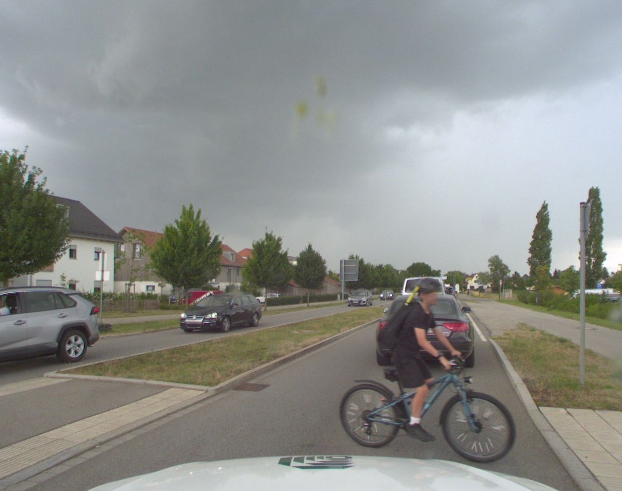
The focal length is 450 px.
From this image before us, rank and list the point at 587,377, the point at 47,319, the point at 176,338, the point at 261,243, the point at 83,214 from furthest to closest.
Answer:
the point at 83,214, the point at 261,243, the point at 176,338, the point at 47,319, the point at 587,377

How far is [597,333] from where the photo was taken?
15.2 m

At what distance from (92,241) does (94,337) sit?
3222 centimetres

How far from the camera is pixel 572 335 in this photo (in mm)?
13982

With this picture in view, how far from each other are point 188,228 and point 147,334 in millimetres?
11993

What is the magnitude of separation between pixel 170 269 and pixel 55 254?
981 centimetres

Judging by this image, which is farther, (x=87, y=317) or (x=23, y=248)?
(x=23, y=248)

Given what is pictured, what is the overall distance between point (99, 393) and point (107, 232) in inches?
1506

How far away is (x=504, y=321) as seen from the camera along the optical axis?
20.7 meters

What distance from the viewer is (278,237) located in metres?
40.1

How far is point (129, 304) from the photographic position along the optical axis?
3370 cm

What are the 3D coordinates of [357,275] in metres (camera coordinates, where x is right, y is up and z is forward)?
(6.05, -4.24, 60.40)

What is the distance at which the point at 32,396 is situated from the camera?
6165 millimetres

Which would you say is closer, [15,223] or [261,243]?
[15,223]

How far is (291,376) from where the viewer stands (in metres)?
7.85

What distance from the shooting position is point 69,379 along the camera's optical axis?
24.6ft

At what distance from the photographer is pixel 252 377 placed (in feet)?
25.5

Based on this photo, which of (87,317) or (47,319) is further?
(87,317)

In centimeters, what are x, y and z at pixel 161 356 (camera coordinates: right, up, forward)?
(-329, -241, 966)

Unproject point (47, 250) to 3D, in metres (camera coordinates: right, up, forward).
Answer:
(-9.68, -0.22, 16.47)

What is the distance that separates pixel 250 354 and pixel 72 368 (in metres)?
3.50

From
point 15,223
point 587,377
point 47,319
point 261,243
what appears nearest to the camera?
point 587,377

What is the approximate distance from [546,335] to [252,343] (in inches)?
365
